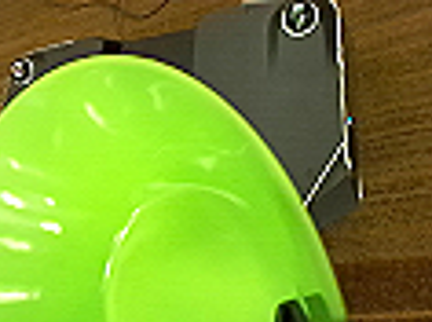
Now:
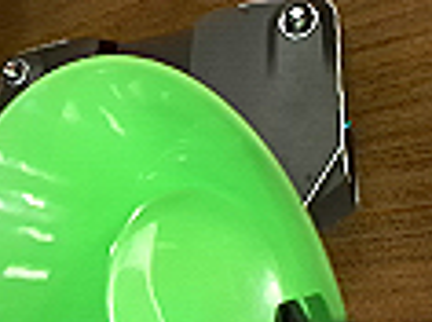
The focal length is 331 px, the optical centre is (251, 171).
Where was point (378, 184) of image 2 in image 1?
[383, 178]
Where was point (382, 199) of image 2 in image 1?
[386, 193]
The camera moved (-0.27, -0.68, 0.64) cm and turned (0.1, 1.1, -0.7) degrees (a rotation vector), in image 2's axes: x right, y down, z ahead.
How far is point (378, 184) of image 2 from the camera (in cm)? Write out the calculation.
In image 1: (383, 178)
Lens distortion: small
Without the rotation = (383, 178) rotated by (-0.1, -1.1, 0.7) degrees = (376, 180)
Shift in y = 180 − 184 = -4 px, too small to triangulate
Estimated depth ≈ 53.8 cm
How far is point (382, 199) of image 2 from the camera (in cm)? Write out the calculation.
In image 1: (386, 193)
Lens distortion: small
Without the rotation = (386, 193) rotated by (-0.1, -1.1, 0.7) degrees = (378, 195)
Shift in x = 378 − 382 = -4 px, too small to triangulate
Estimated depth ≈ 54.4 cm
